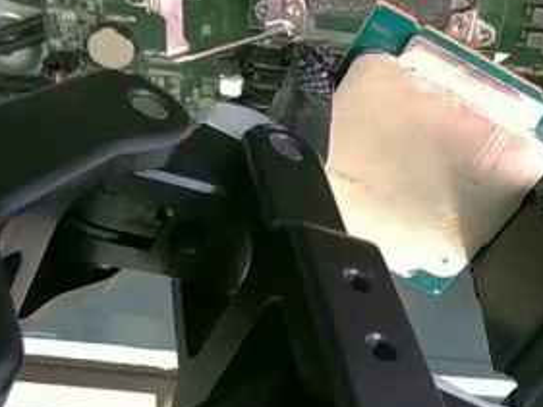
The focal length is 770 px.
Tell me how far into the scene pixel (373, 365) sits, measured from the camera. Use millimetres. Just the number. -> 74
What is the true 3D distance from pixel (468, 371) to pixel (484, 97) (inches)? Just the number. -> 5.4
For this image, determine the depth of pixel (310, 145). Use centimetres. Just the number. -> 11.5
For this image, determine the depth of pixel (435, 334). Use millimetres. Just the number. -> 262
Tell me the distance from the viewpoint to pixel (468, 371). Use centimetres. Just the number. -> 24.6
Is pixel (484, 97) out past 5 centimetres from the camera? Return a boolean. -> true
